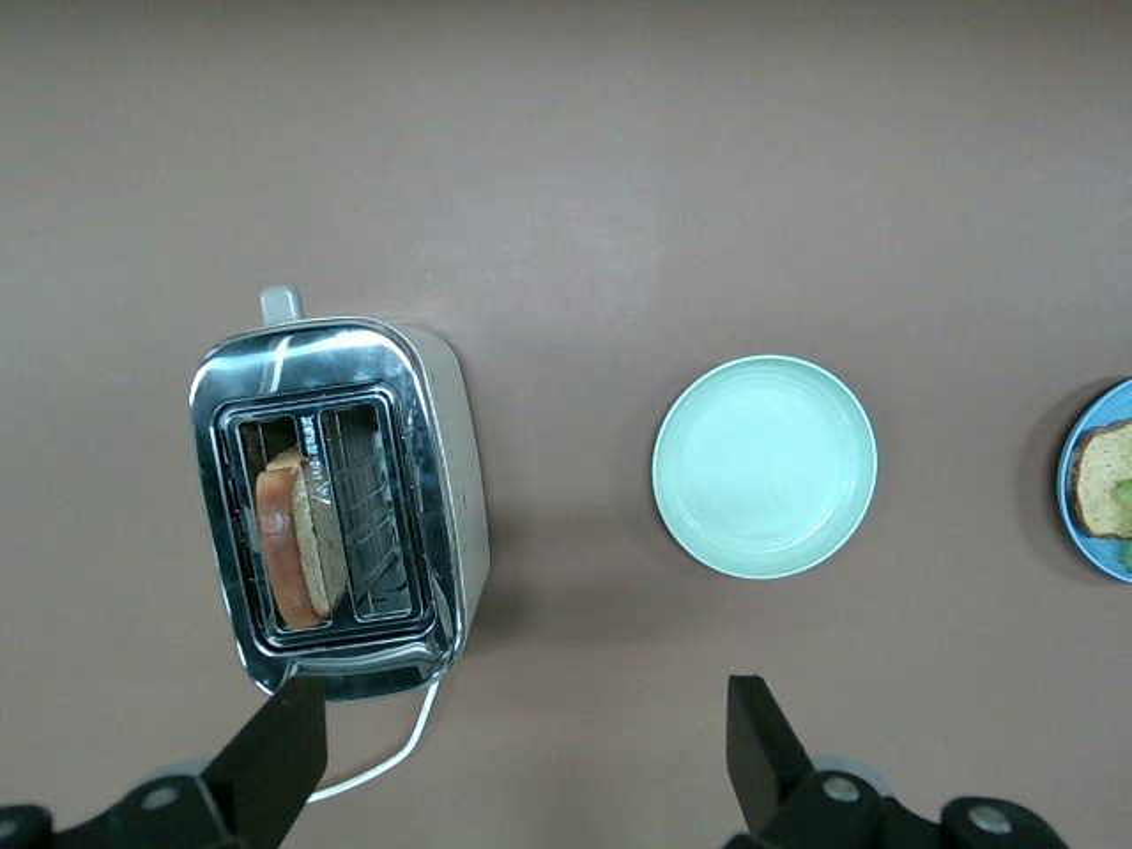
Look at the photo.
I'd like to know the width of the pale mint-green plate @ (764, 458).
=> around 0.20 m
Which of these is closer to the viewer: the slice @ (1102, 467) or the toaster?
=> the toaster
